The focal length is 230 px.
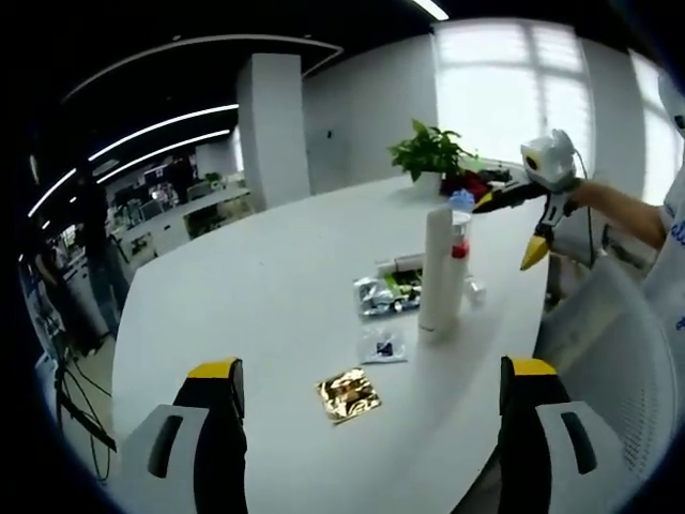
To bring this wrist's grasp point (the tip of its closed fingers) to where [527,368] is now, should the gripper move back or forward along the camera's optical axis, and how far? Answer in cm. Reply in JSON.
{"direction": "back", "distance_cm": 4.4}

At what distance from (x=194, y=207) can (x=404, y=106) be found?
2565mm

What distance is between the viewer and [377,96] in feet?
7.250

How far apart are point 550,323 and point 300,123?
10.077 ft

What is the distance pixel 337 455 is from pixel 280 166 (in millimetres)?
2904

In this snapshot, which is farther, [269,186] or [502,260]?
[269,186]

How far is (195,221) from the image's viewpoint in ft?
8.281

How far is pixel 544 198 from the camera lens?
1101 millimetres

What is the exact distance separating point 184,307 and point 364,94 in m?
2.967

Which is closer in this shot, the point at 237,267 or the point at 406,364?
the point at 406,364

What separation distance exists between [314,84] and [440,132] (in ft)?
9.690

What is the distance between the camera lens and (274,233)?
73.2 centimetres

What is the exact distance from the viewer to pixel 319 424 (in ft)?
0.656

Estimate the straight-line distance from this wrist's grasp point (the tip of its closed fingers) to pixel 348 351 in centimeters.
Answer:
18.5

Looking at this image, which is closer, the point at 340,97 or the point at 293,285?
the point at 293,285

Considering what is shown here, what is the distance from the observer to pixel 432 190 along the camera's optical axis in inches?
39.85

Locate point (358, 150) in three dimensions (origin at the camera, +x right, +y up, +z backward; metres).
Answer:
(-0.087, 1.502, -2.728)

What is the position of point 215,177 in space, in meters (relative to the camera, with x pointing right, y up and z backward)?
(-3.318, 1.940, -3.978)

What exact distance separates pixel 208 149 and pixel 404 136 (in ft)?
14.576

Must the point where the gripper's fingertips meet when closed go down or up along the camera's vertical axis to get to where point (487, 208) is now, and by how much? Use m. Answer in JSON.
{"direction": "up", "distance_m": 0.145}

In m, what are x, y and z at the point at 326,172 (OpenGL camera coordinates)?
(-0.569, 1.382, -3.205)

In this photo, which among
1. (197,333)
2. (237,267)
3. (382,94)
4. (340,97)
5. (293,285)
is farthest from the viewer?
(340,97)

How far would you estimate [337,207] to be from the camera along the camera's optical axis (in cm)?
96.3

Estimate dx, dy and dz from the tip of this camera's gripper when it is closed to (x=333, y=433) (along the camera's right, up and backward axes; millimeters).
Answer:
(-31, -129, -67)

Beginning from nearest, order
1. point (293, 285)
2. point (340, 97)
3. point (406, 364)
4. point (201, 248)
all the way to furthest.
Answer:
point (406, 364)
point (293, 285)
point (201, 248)
point (340, 97)

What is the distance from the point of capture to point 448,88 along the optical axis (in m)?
1.710

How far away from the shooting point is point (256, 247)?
0.639 m
